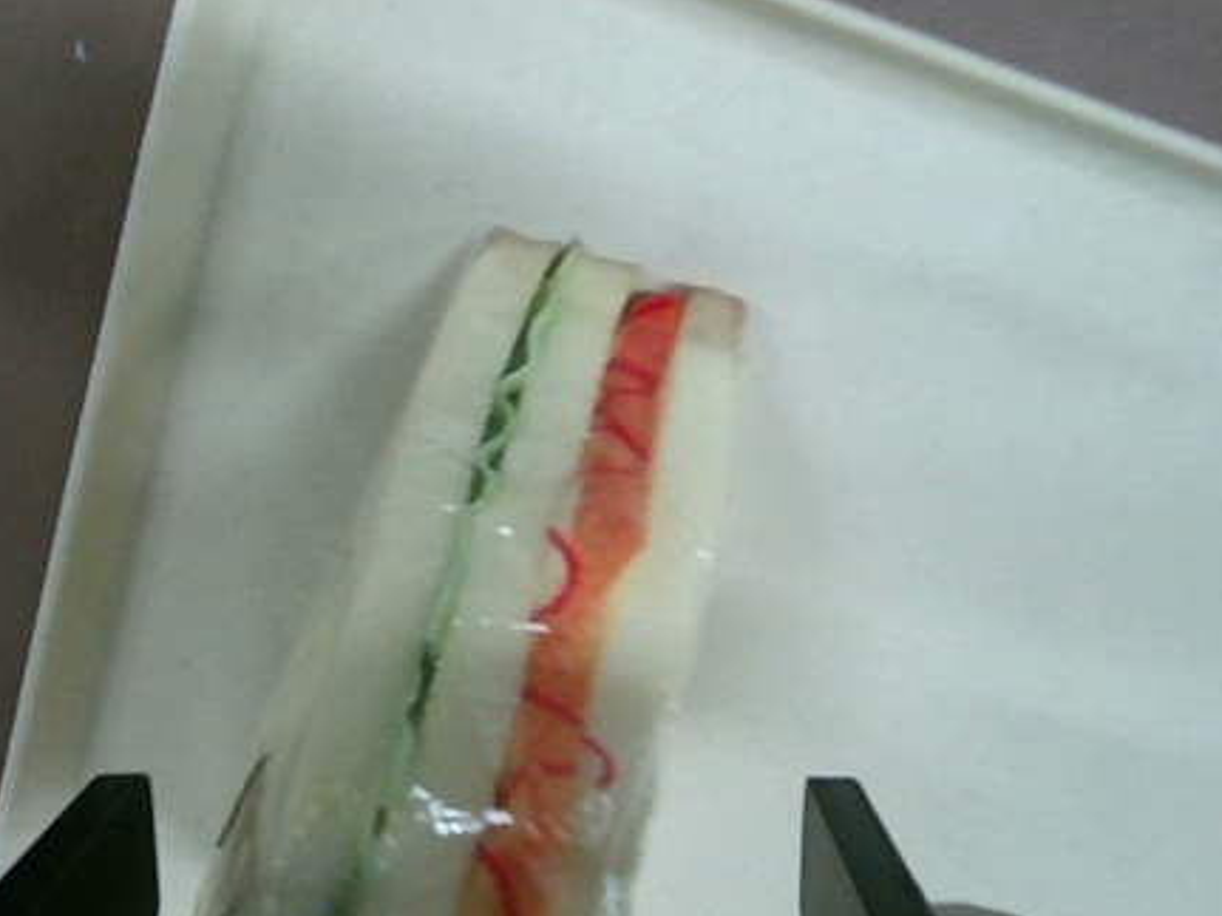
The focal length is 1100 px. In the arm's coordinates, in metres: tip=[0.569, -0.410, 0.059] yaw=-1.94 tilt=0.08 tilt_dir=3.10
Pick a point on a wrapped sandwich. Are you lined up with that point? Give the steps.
Wrapped sandwich: pixel (537, 684)
Spot straight below the gripper: (487, 792)
Gap right in the image ≈ 0.007 m
Gap up in the image ≈ 0.023 m
Image right, in the arm's axes = (cos(yaw), sin(yaw)) = (cos(-1.94), sin(-1.94)) = (-0.361, -0.933)
Image up, in the arm's axes = (-sin(yaw), cos(yaw)) = (0.933, -0.361)
Move = gap right · image right + gap up · image up = 0.007 · (-0.361, -0.933) + 0.023 · (0.933, -0.361) = (0.019, -0.015) m
New position = tip + move = (0.569, -0.410) + (0.019, -0.015) = (0.588, -0.425) m
Length of the move = √(0.019² + (-0.015)²) = 0.024 m
Lined up (within 0.02 m)? 0.024 ≥ 0.02, so no
